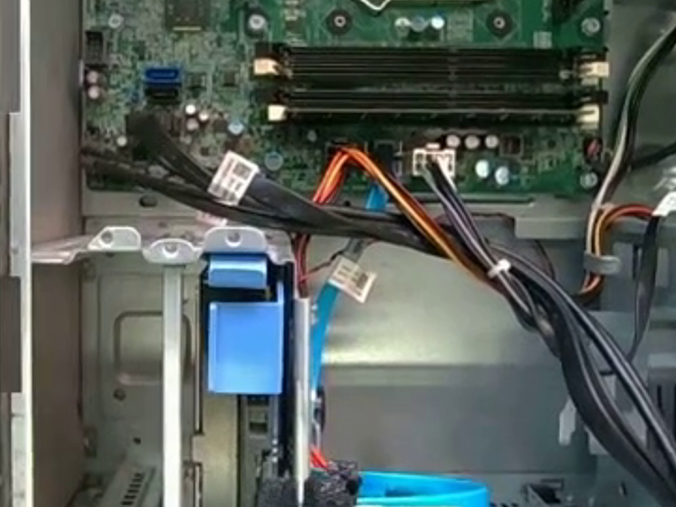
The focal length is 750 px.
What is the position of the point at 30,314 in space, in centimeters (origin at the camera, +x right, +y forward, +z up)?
(-8.4, 19.6, -1.7)

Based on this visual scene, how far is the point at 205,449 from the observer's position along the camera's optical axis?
8.59 inches

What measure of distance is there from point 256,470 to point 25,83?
12.8cm

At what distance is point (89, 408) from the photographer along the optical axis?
360mm

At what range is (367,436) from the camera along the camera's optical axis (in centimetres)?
38.1

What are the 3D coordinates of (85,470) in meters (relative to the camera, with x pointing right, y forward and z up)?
(-0.123, 0.354, -0.105)

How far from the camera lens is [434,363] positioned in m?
0.38

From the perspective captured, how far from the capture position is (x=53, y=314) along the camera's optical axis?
1.010ft

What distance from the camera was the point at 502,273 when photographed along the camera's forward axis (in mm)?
304

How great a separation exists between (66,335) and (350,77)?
0.17 meters

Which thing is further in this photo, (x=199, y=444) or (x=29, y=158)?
(x=199, y=444)

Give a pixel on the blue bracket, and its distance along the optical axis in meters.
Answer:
(237, 327), 0.212 meters

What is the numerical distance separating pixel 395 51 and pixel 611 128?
11.2cm

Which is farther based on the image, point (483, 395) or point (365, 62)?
point (483, 395)

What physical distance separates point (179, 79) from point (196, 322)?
0.509 ft

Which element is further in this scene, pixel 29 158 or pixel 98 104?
pixel 98 104

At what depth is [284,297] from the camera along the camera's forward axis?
0.733 ft

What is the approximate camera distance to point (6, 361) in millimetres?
194
